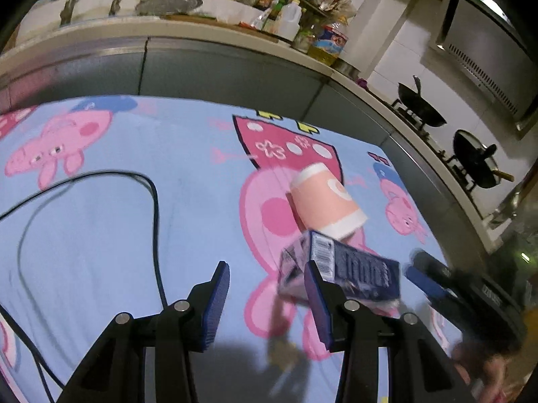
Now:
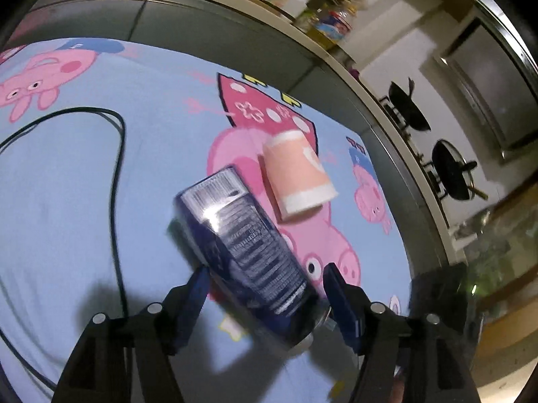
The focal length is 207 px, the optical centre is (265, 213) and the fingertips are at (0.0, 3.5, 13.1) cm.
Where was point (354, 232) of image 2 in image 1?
[389, 249]
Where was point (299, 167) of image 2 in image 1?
[326, 200]
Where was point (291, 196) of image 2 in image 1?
[323, 230]
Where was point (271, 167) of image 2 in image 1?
[301, 206]
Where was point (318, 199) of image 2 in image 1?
[350, 228]
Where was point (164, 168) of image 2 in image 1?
[200, 222]
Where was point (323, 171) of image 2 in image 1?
[350, 199]
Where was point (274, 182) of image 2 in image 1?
[305, 219]
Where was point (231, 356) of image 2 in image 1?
[278, 384]
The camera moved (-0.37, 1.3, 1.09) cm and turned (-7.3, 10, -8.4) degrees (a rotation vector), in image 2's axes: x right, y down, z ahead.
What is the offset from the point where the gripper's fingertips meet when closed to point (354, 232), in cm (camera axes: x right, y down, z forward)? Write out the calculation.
Match in image 1: (389, 249)
Lens distortion: too large to triangulate
Estimated depth ≈ 29.9 cm
Right of the camera ≈ 13.7 cm
Down from the camera ≈ 3.0 cm
From the fingertips = (right, down, depth) - fingertips = (13.7, 3.0, 29.9) - (0.0, 3.5, 13.1) = (13.7, -0.5, 16.8) cm
Between the fingers? no
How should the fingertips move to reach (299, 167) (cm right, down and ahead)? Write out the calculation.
Match in image 1: (326, 200)
Lens distortion: too large to triangulate
Estimated depth ≈ 19.8 cm
Right of the camera ≈ 3.3 cm
Down from the camera ≈ -4.6 cm
From the fingertips = (right, down, depth) - fingertips = (3.3, -4.6, 19.8) - (0.0, 3.5, 13.1) = (3.3, -8.1, 6.7) cm
Between the fingers? no
